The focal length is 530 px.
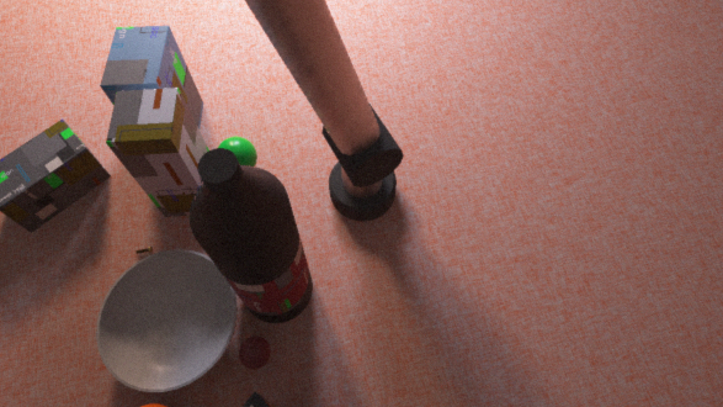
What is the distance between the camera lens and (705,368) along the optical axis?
629 millimetres

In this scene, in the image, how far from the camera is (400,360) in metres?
0.631

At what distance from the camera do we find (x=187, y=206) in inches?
26.95

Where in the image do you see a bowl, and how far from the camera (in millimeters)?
[166,321], 646 millimeters

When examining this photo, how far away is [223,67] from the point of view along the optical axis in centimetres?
82.2

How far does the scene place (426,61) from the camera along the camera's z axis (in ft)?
2.703

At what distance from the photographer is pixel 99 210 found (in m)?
0.715

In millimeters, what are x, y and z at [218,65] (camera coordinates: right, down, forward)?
(-231, -221, 823)

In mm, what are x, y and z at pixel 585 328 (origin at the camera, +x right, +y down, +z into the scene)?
(262, 145, 647)

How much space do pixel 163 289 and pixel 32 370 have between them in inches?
6.76

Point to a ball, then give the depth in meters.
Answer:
(254, 353), 0.599 meters

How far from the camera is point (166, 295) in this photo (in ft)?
2.163

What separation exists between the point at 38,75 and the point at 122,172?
0.253 metres

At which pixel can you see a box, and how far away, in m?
(158, 146), 0.550 m

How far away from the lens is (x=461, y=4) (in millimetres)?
876
